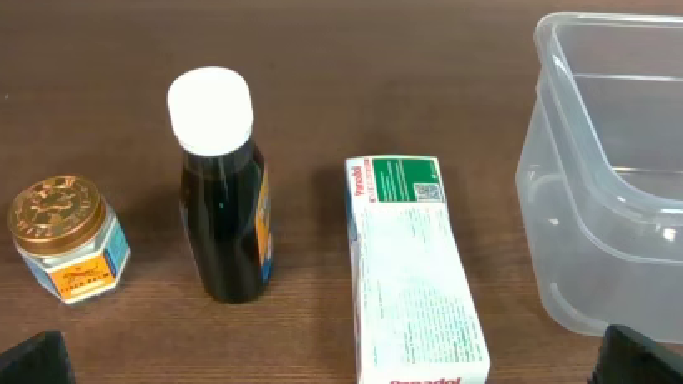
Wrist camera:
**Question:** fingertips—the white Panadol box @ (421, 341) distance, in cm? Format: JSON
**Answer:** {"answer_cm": 13.4}

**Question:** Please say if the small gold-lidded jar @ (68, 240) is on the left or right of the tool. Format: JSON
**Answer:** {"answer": "left"}

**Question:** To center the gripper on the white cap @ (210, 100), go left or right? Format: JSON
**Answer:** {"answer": "left"}

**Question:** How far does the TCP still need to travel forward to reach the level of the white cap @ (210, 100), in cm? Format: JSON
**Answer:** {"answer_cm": 11.6}

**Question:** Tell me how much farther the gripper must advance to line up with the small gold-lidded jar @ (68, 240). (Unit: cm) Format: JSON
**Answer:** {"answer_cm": 12.1}

